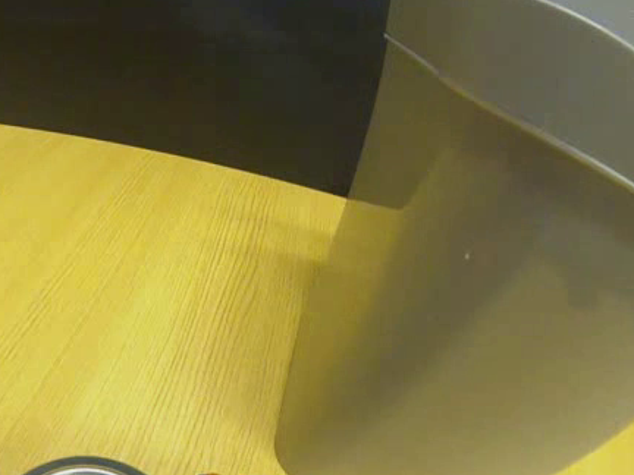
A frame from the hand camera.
Which one is more in the foreground, the surface at (411, 298) or the surface at (223, 81)? -> The surface at (411, 298).
Depth-wise, which is further back, the surface at (115, 323) or the surface at (43, 373)? -> The surface at (115, 323).
How far are the surface at (115, 323) and the surface at (9, 40) from each other? -> 40.9 centimetres.
Depth-wise, which is further back, the surface at (188, 75) or the surface at (279, 175)? -> The surface at (279, 175).
Depth to the surface at (9, 40), please. -> 41.6 centimetres.
